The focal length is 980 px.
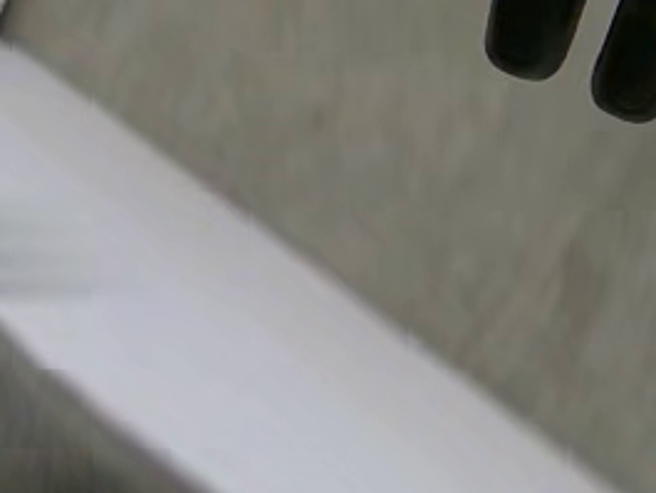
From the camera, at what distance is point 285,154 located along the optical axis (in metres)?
0.791

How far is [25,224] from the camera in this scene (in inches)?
21.45

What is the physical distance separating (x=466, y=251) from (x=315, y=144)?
151 millimetres

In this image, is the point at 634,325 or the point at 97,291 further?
the point at 634,325

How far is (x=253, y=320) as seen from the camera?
1.970ft

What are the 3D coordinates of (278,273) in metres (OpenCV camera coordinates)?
(-0.037, 0.021, 0.711)

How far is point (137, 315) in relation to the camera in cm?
51.3

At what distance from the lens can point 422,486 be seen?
1.665 feet

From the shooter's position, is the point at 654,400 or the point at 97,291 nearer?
the point at 97,291

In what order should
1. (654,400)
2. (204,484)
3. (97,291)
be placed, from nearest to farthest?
(204,484) < (97,291) < (654,400)

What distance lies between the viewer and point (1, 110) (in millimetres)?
718

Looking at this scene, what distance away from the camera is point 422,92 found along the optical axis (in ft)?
2.411

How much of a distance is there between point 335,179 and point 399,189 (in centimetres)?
5.5

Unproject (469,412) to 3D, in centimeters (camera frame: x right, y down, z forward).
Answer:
(9.3, 11.0, 65.0)

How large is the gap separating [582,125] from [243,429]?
0.345m

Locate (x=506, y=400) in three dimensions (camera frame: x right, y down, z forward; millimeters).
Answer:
(124, 109, 694)

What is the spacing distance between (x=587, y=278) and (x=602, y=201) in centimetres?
5.2

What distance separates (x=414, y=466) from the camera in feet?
1.721

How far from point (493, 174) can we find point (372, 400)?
0.686 ft

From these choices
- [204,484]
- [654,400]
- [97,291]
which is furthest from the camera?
[654,400]

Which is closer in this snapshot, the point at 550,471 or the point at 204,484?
the point at 204,484

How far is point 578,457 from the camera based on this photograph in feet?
2.190
